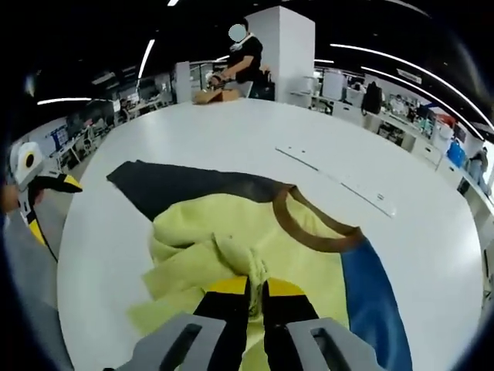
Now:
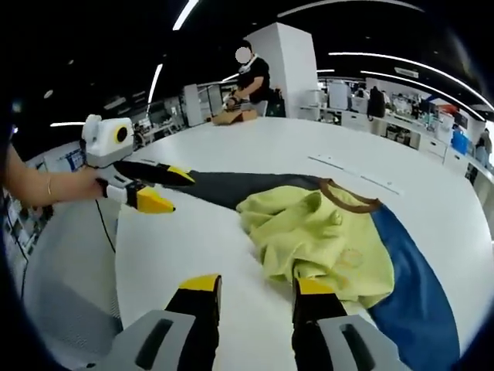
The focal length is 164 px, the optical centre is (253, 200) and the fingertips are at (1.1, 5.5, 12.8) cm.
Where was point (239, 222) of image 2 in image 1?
[149, 243]
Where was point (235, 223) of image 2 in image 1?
[146, 242]
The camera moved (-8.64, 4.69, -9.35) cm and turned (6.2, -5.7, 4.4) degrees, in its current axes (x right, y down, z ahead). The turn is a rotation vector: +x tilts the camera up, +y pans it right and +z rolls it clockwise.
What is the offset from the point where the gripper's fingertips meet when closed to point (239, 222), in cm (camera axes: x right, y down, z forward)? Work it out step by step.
Match in image 1: (149, 243)
Lens distortion: too large to triangulate
Depth by eye ≈ 26.7 cm
Right of the camera = (x − centre x) × depth / focal length = (239 − 253) × 26.7 / 164 = -2.3 cm
Down from the camera = (y − centre y) × depth / focal length = (222 − 200) × 26.7 / 164 = 3.6 cm
Offset = (right, down, depth) − fingertips = (-2.3, 3.6, 26.7) − (1.1, 5.5, 12.8) = (-3.4, -1.9, 13.9) cm
Between the fingers? no
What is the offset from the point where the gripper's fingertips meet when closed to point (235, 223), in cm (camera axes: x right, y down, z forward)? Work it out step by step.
Match in image 1: (146, 242)
Lens distortion: too large to triangulate
Depth by eye ≈ 26.3 cm
Right of the camera = (x − centre x) × depth / focal length = (235 − 253) × 26.3 / 164 = -2.9 cm
Down from the camera = (y − centre y) × depth / focal length = (223 − 200) × 26.3 / 164 = 3.7 cm
Offset = (right, down, depth) − fingertips = (-2.9, 3.7, 26.3) − (1.1, 5.5, 12.8) = (-4.0, -1.8, 13.5) cm
Between the fingers? no
